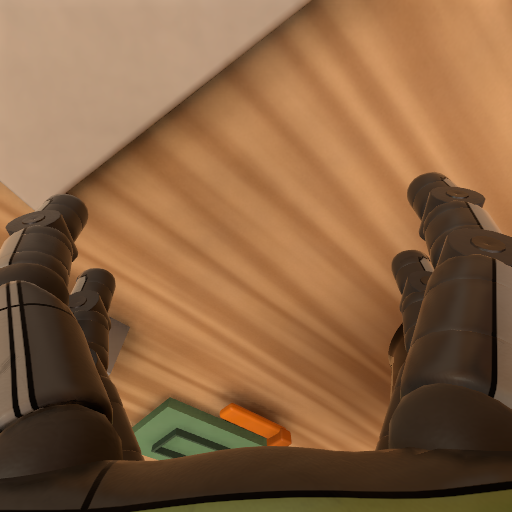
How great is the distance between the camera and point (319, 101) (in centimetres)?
19.4

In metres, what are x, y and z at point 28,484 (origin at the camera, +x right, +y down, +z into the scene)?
(-0.025, 0.025, 0.033)

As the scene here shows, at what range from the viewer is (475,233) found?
0.258 ft

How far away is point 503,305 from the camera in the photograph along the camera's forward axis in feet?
0.18

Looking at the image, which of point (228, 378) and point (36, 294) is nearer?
point (36, 294)

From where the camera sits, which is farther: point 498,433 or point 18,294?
point 18,294

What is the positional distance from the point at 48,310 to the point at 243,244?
191 millimetres

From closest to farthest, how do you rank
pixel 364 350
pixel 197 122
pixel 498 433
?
pixel 498 433 < pixel 197 122 < pixel 364 350

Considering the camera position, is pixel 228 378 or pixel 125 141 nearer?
pixel 125 141

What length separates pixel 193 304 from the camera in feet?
0.94

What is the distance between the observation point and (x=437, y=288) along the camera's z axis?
0.217 feet

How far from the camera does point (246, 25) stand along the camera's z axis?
0.16 metres

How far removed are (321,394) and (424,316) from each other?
13.86 inches

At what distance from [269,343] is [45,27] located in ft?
0.96

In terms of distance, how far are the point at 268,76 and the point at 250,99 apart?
0.055 feet

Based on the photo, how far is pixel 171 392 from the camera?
1.183 ft

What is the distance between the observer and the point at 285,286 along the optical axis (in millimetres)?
277

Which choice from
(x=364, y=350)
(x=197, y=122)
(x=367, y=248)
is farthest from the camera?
(x=364, y=350)

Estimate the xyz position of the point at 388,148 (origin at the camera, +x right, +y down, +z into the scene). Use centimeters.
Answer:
(9.2, -7.5, 21.1)

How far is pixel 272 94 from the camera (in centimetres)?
19.1

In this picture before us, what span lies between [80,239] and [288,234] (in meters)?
0.17

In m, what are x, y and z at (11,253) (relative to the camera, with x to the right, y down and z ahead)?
(-0.066, -0.001, 0.082)

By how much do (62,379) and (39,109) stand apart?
0.624 ft
